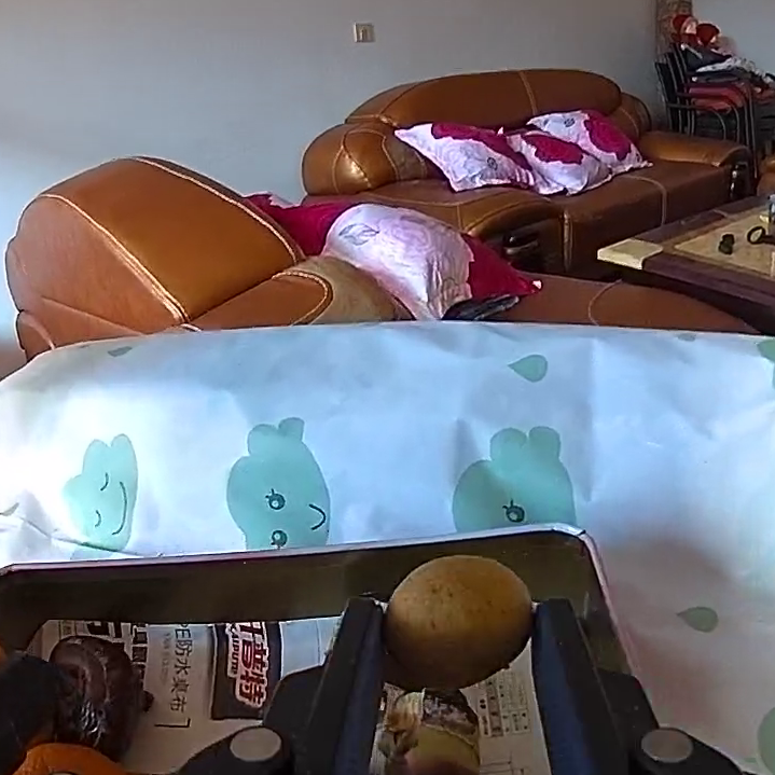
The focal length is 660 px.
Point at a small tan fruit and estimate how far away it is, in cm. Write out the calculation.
Position in the image: (459, 612)
Edges: (458, 555), (458, 688)
Size in the image = 688 - 555 = 133 px
True size: about 2.5 cm
Distance from the camera = focal length * true size / size in the image = 660 * 2.5 / 133 = 12.4 cm
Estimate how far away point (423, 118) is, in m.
2.40
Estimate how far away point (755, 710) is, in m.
0.17
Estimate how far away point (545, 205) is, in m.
2.10
